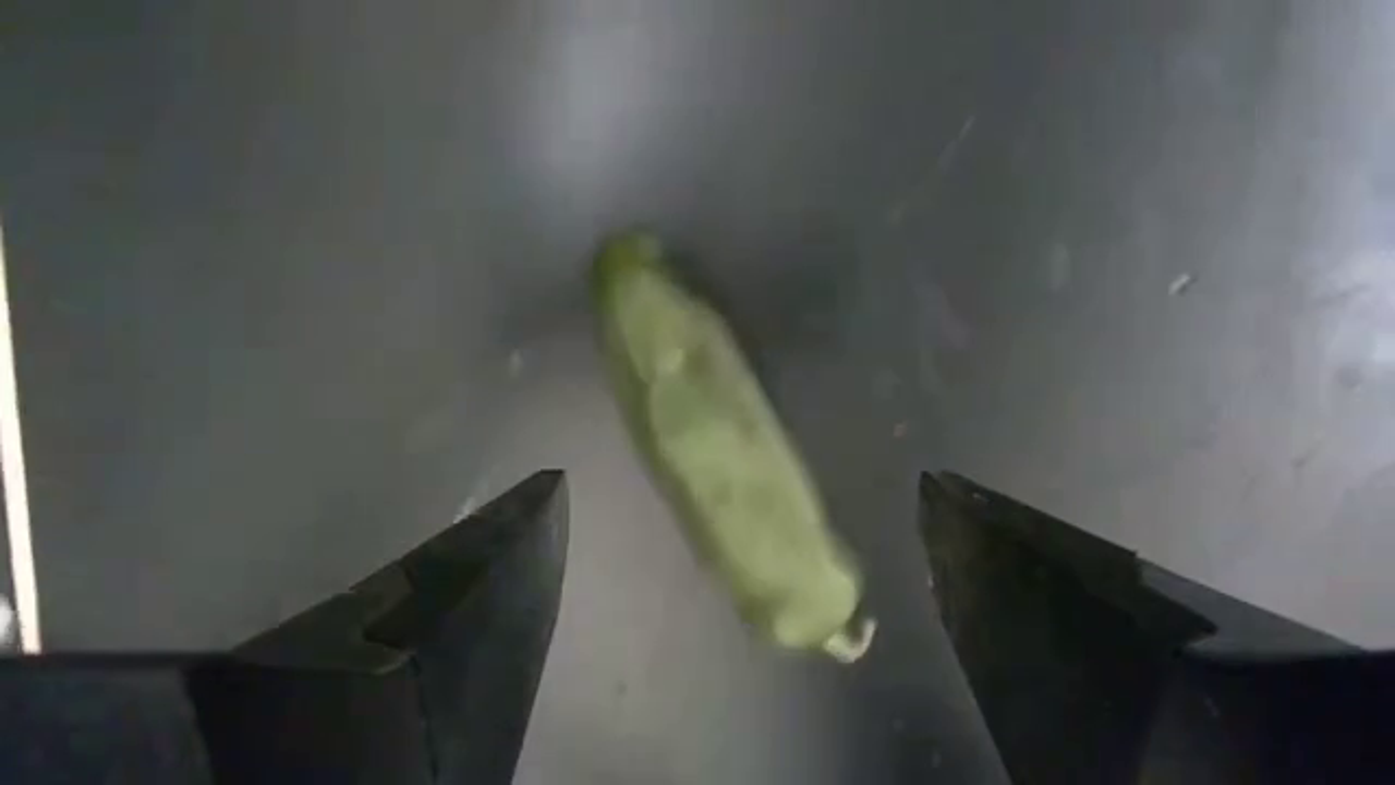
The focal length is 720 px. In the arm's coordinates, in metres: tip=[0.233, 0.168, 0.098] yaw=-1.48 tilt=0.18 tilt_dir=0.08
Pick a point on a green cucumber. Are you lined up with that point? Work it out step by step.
Green cucumber: pixel (720, 454)
Where the gripper would land: (732, 402)
Error right in the image: about -0.003 m
Error up in the image: about -0.013 m
Image right, in the arm's axes = (cos(yaw), sin(yaw)) = (cos(-1.48), sin(-1.48)) = (0.091, -0.996)
Image up, in the arm's axes = (-sin(yaw), cos(yaw)) = (0.996, 0.091)
Move = error right * image right + error up * image up = -0.003 * (0.091, -0.996) + (-0.013) * (0.996, 0.091) = (-0.013, 0.002) m
New position = tip + move = (0.233, 0.168) + (-0.013, 0.002) = (0.220, 0.170) m
Length of the move = sqrt((-0.013)^2 + 0.002^2) = 0.013 m
Lined up (within 0.02 m)? 0.013 < 0.02, so yes
